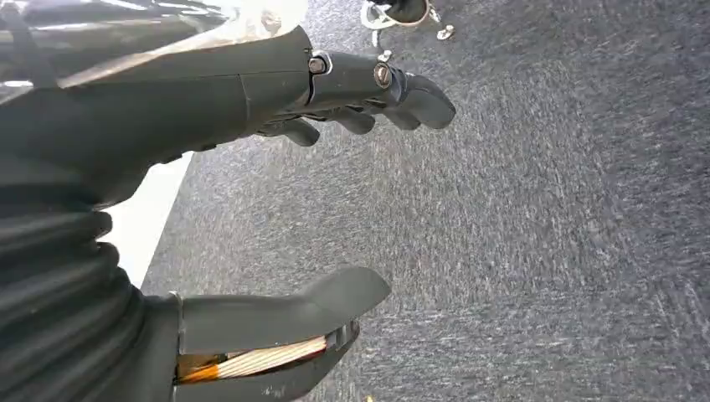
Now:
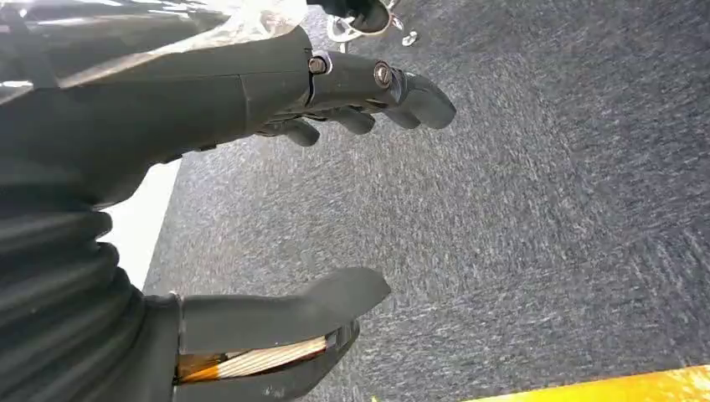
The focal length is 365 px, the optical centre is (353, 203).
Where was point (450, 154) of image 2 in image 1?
[474, 159]
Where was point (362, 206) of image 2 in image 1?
[377, 201]
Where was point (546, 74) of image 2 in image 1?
[586, 85]
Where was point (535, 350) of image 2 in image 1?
[541, 374]
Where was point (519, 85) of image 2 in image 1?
[556, 94]
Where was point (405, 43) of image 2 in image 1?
[440, 36]
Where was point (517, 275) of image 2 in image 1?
[531, 294]
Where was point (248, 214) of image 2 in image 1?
[262, 195]
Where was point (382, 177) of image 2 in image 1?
[401, 175]
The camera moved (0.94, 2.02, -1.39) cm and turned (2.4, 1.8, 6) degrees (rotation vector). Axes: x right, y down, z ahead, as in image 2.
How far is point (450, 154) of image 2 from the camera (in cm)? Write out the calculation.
In image 1: (474, 159)
Lens distortion: small
With the camera's turn undone = (474, 159) rotated by (-2.4, -1.8, -6) degrees = (457, 163)
Parallax in y = 163 - 154 = 9 px, too small to triangulate
Depth by eye ≈ 72.4 cm
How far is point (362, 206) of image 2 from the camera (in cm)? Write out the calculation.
In image 1: (377, 201)
Lens distortion: small
With the camera's turn undone = (377, 201) rotated by (-2.4, -1.8, -6) degrees = (366, 214)
Parallax in y = 214 - 206 = 8 px, too small to triangulate
Depth by eye ≈ 81.4 cm
